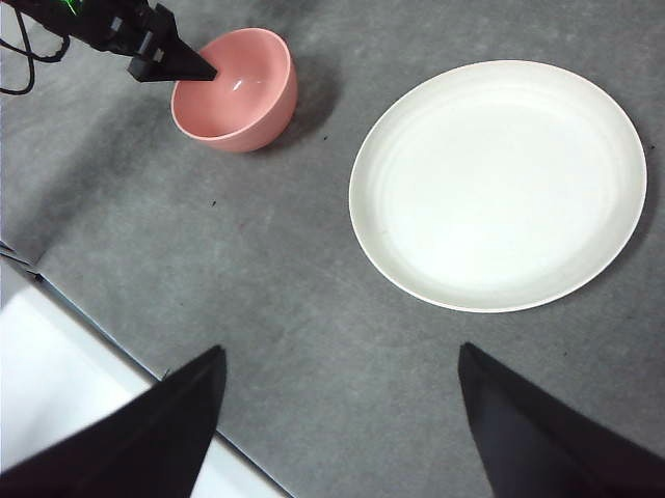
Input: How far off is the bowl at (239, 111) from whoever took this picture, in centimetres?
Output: ~46.9 centimetres
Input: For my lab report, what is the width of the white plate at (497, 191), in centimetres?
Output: ~20.2 centimetres
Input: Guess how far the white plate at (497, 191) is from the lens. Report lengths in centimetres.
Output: ~35.1 centimetres
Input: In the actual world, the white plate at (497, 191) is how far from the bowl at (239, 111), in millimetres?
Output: ~265 millimetres
